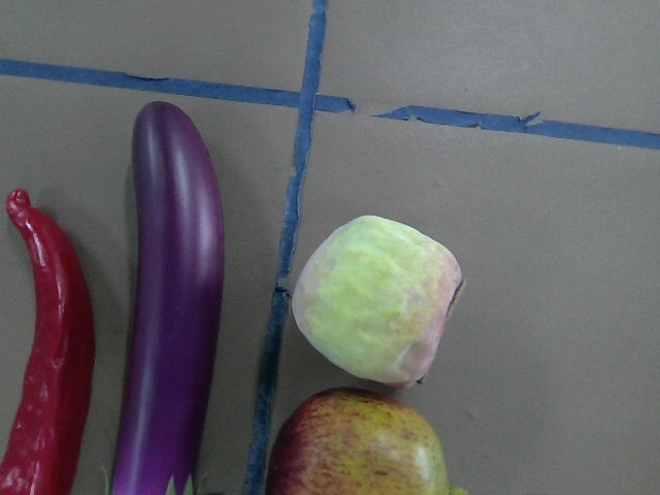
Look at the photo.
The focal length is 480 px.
Trimming one side off the image so that the eggplant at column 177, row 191 is cut out, which side goes, the right or left?
Left.
From the camera's view, which way should the green-pink fruit at column 376, row 289 not be slid if it is meant to get closer to the eggplant sideways: right or left?
Right.
